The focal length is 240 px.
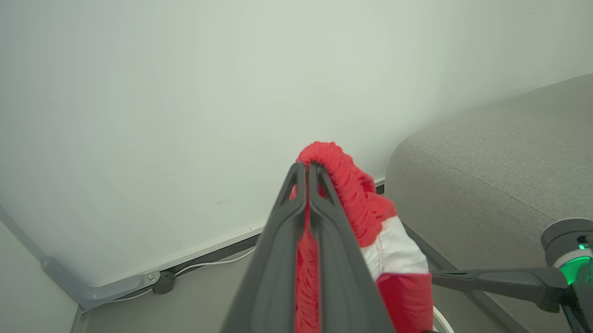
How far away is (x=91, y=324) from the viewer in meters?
0.56

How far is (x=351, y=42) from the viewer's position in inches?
22.16

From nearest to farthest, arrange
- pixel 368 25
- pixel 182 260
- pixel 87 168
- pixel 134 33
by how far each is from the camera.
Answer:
pixel 134 33 → pixel 87 168 → pixel 368 25 → pixel 182 260

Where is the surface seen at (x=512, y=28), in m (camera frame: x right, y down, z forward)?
(0.741, -0.472, 0.750)

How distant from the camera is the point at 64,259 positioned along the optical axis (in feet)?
1.70

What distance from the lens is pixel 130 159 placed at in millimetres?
488

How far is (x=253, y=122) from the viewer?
1.839ft

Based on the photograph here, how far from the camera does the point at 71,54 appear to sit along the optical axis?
0.37m

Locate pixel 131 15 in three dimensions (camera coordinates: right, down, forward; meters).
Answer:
(-0.281, -0.258, 0.383)

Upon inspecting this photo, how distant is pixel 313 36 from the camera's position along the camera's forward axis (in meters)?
0.52

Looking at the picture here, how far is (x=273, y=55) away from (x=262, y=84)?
6.6 cm

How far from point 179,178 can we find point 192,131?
11.9 centimetres

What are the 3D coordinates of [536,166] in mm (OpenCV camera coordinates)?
(414, 1, 390)

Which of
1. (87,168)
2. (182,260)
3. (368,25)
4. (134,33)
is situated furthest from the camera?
(182,260)

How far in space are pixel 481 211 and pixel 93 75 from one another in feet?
2.37

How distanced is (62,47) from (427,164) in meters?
0.71

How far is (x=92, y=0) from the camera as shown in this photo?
0.35 metres

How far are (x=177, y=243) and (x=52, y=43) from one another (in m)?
0.49

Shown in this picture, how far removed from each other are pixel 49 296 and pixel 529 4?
5.081 feet

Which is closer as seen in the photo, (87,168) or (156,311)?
(87,168)

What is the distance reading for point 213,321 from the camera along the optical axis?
55.4 centimetres

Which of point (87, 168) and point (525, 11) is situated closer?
point (87, 168)
